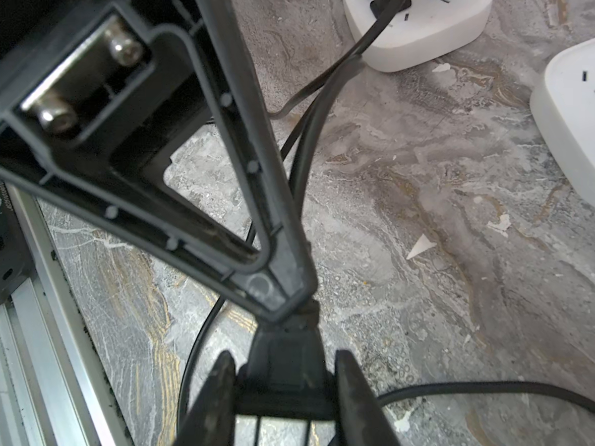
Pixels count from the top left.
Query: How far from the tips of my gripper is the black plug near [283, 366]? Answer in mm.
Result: 8 mm
